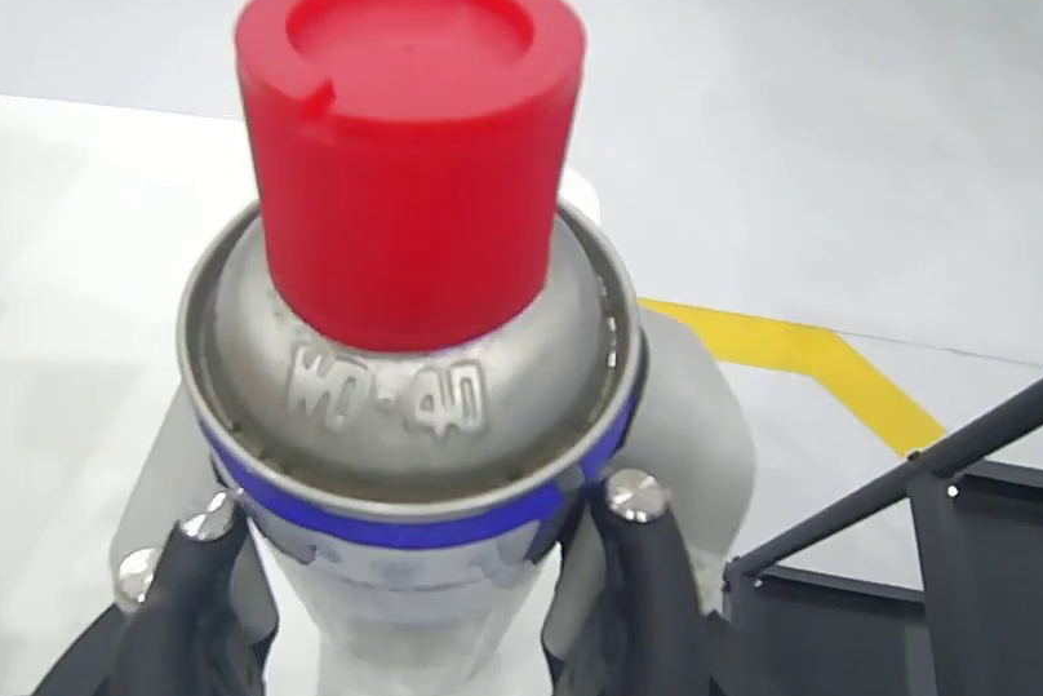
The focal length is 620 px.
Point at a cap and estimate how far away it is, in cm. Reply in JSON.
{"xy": [407, 98], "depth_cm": 5.5}
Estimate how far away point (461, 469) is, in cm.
7.5
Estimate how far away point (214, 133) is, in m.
0.331
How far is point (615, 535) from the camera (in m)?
0.083
